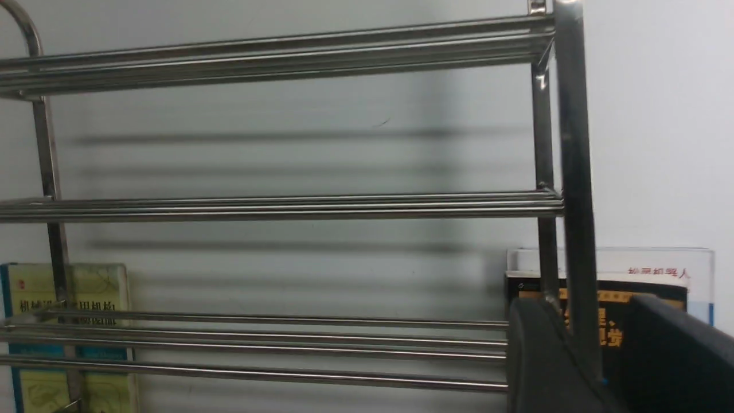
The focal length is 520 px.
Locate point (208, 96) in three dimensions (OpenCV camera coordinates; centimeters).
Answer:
(-23.6, -17.0, 77.6)

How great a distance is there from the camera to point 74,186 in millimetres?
822

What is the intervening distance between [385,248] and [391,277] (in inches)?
1.64

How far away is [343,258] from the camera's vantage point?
2.418 feet

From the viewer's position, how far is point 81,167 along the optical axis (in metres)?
0.819

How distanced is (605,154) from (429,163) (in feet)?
0.731

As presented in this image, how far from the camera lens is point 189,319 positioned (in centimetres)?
75.5

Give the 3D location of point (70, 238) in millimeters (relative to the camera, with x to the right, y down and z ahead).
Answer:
(-460, 43, 811)

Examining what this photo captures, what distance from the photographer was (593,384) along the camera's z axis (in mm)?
81

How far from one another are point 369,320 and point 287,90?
348 mm

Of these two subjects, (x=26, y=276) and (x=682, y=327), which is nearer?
(x=682, y=327)

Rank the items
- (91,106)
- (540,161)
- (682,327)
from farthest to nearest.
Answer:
(91,106)
(540,161)
(682,327)

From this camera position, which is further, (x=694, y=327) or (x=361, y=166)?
(x=361, y=166)

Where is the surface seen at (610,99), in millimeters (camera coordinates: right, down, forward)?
(309, -141, 663)

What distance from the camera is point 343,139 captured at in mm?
741

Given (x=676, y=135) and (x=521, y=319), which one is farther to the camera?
(x=676, y=135)

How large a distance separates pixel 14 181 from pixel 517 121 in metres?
0.785

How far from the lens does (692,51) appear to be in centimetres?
64.2

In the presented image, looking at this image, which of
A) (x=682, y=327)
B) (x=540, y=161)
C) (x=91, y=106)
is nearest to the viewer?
(x=682, y=327)

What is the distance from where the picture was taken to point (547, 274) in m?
0.595

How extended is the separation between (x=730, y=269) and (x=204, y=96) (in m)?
0.741

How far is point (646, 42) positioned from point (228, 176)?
592mm

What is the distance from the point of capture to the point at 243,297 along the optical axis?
0.772 m
